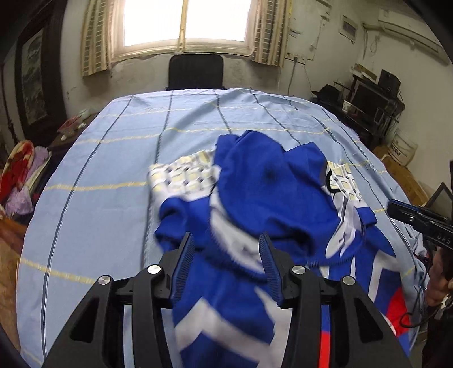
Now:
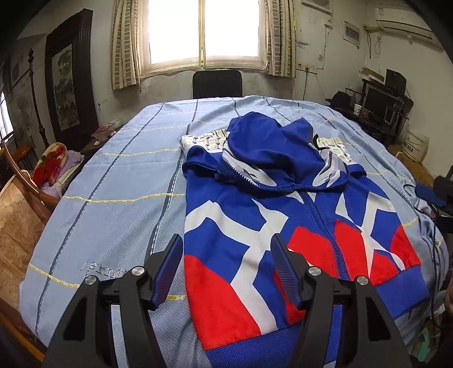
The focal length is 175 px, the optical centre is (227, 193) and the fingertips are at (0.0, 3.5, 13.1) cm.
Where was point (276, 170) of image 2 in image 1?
[285, 242]
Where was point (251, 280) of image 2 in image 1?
out of view
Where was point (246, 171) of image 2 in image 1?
[246, 249]
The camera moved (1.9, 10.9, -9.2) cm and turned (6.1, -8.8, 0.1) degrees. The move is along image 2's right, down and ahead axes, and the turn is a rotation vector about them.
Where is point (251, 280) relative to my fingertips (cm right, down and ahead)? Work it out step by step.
In image 1: out of view, so can't triangulate
Depth by eye: about 13.9 cm
Right of the camera: about 2.1 cm
Down from the camera: about 7.7 cm
Offset = (right, down, depth) - fingertips = (2.1, 7.7, 13.9) - (0.0, 3.5, 13.1) = (2.1, 4.2, 0.8) cm
If I closed now, would that point be between the fingertips? no
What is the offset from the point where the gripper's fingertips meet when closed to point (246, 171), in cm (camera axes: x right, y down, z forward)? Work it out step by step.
In image 1: (246, 249)
Lens distortion: small
With the camera's turn undone = (246, 249) rotated by (-6.1, 8.8, -0.1) degrees = (275, 272)
Parallax in y = 272 - 171 = 101 px
Pixels from centre = 272 - 193 = 79 px
Depth = (focal length * move down - pixels from centre * move ahead) / parallax = (175 * 10.9 - 79 * (-9.2)) / 101 = (1907.5 - (-726.8)) / 101 = 2634.3 / 101 = 26.1 cm
Right of the camera = (x - centre x) * depth / focal length = (246 - 227) * 26.1 / 175 = 2.8 cm
Down from the camera = (y - centre y) * depth / focal length = (171 - 193) * 26.1 / 175 = -3.3 cm
Offset = (right, down, depth) - fingertips = (2.8, -3.3, 26.1) - (0.0, 3.5, 13.1) = (2.8, -6.8, 13.0) cm
If I closed now, would that point be between the fingertips? no
